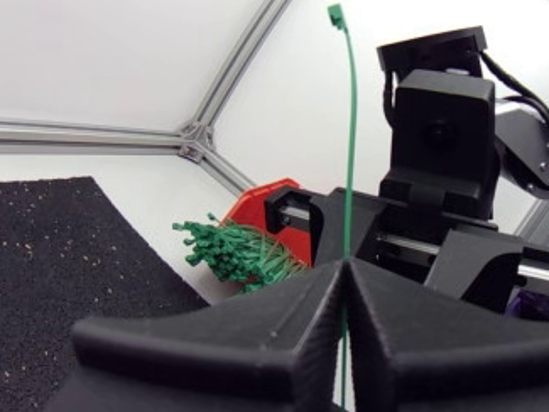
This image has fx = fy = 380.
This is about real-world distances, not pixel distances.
Between the point at (75, 75) and the point at (208, 115), the distance is 37.0 centimetres.
Between the point at (107, 19) and the point at (495, 303), the distance is 62.6 centimetres.
Between the point at (90, 372) and the point at (85, 189), the distance is 53.3 centimetres.
Out of the point at (208, 115) and the point at (75, 75), the one further from the camera is the point at (208, 115).
Measured from the camera, the point at (495, 303) is 14.2 centimetres away.
The point at (107, 19) has a depth from the camera of 52.1 centimetres.
From where the picture was taken, the point at (478, 191) is about 15.0 centimetres away.
In camera coordinates, the point at (90, 372) has a depth of 4.0 centimetres.
